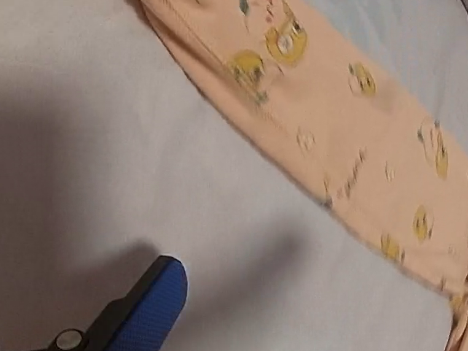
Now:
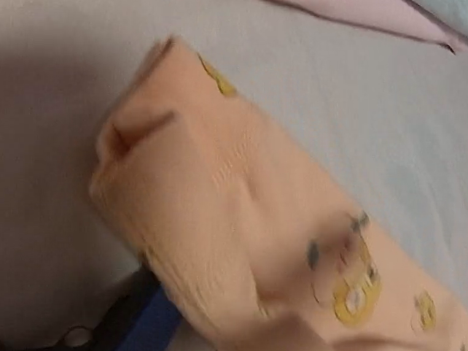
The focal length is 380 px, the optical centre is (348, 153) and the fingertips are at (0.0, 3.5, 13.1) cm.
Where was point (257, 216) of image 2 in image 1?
out of view
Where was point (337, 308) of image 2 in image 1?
[270, 47]
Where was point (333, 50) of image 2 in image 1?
out of view
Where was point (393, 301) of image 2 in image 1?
[326, 58]
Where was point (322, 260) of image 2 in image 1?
[252, 10]
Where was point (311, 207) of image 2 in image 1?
out of view
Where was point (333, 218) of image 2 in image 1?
out of view
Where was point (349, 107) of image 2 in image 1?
out of view
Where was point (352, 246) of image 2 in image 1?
[276, 4]
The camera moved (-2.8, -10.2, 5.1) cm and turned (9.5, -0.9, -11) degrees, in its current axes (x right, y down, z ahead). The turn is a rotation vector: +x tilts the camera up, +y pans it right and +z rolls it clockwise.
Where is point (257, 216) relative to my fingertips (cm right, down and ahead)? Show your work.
Same point in image 1: out of view, so can't triangulate
Depth by eye ≈ 13.4 cm
Right of the camera = (x - centre x) · depth / focal length = (257 - 348) · 13.4 / 380 = -3.2 cm
Down from the camera = (y - centre y) · depth / focal length = (216 - 153) · 13.4 / 380 = 2.2 cm
From the fingertips = (right, down, depth) - fingertips = (-3.2, 2.2, 13.4) - (0.0, 3.5, 13.1) = (-3.2, -1.3, 0.3) cm
Between the fingers? maybe
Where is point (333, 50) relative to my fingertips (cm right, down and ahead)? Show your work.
Same point in image 1: out of view, so can't triangulate
Depth by eye ≈ 20.3 cm
Right of the camera ≈ -0.8 cm
Down from the camera ≈ -5.7 cm
From the fingertips = (right, down, depth) - fingertips = (-0.8, -5.7, 20.3) - (0.0, 3.5, 13.1) = (-0.8, -9.2, 7.2) cm
Between the fingers? no
